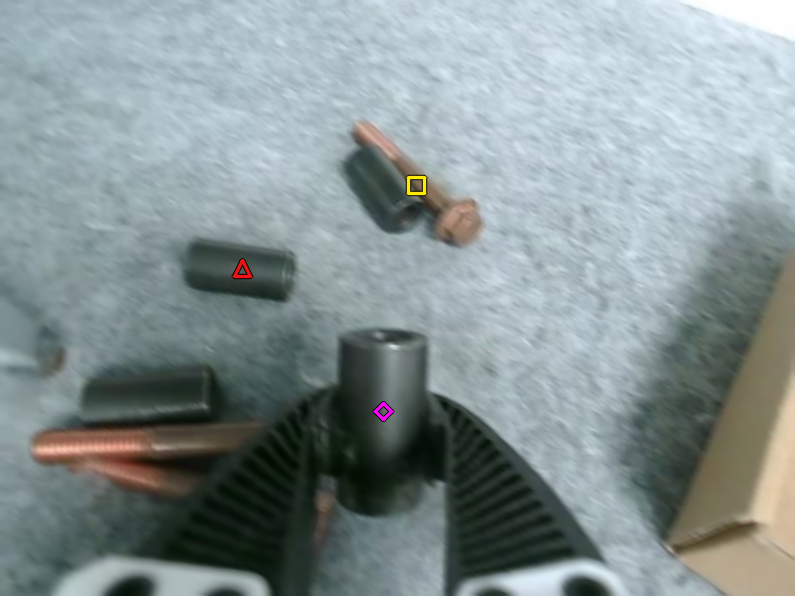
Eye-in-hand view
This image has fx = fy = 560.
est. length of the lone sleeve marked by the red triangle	3.5 centimeters
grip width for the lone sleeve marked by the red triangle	1.7 centimeters
